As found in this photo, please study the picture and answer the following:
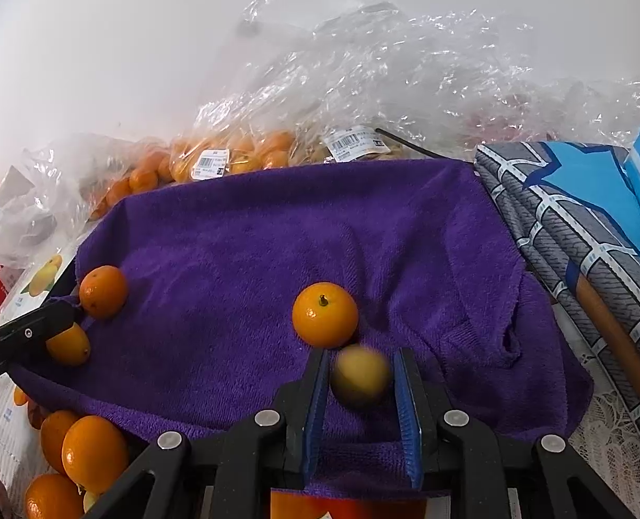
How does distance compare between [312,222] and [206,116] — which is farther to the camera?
[206,116]

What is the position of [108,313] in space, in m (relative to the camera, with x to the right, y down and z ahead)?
(-0.157, 0.036, 0.197)

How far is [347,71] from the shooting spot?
308 millimetres

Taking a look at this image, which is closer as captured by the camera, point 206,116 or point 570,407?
point 570,407

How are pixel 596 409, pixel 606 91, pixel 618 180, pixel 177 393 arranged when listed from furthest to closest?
pixel 606 91 > pixel 618 180 > pixel 177 393 > pixel 596 409

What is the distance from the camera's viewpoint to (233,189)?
0.866ft

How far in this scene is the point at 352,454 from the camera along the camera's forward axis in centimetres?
8.8

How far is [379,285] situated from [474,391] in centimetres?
8.0

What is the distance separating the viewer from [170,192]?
27.5 cm

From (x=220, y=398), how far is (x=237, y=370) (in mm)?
18

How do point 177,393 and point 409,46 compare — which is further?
point 409,46

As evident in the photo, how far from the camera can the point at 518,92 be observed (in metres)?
0.27

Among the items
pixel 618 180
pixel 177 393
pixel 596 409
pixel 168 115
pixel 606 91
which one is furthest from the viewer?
pixel 168 115

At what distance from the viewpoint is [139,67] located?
1.196 ft

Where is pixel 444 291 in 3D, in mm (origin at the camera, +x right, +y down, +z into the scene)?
(68, 17, 165)

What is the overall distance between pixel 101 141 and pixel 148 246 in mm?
184

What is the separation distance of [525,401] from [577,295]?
0.07 meters

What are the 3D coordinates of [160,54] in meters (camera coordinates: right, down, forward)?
(-0.238, -0.292, 0.351)

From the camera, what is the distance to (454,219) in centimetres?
19.0

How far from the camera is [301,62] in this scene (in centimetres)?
32.6

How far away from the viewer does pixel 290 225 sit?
24.6 cm

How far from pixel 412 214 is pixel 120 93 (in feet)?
1.61

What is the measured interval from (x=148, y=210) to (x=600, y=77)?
559mm
